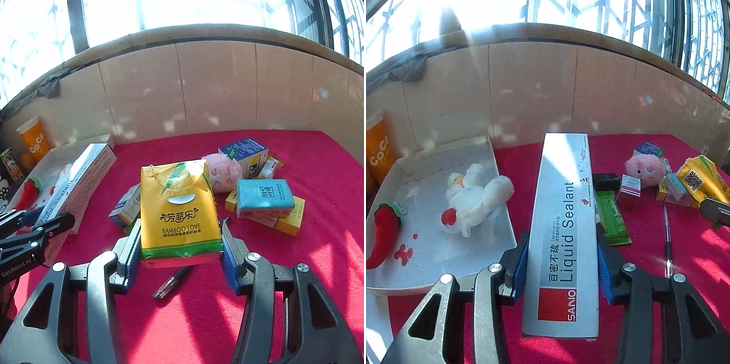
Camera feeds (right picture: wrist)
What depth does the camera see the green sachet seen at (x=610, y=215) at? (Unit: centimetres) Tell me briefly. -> Close to 22.4 centimeters.
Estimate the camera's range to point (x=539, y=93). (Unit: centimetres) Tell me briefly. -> About 35.2 centimeters.
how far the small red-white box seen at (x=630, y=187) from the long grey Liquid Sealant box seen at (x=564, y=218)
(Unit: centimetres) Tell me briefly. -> 17.3 centimeters or so.
